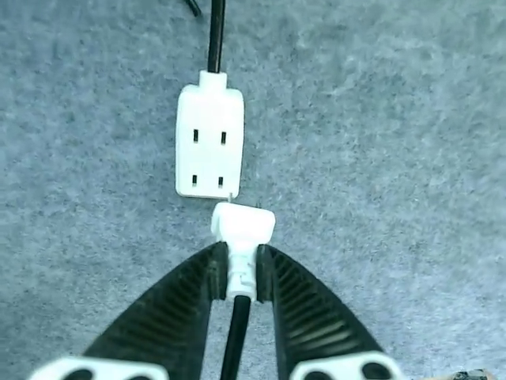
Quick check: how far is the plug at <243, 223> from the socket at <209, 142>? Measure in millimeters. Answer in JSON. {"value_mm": 43}
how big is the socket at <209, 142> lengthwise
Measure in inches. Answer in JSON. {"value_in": 2.2}
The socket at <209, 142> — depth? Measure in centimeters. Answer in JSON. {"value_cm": 15.8}
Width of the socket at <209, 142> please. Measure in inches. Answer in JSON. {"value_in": 1.2}
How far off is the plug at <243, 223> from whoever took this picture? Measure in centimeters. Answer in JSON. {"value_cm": 13.9}
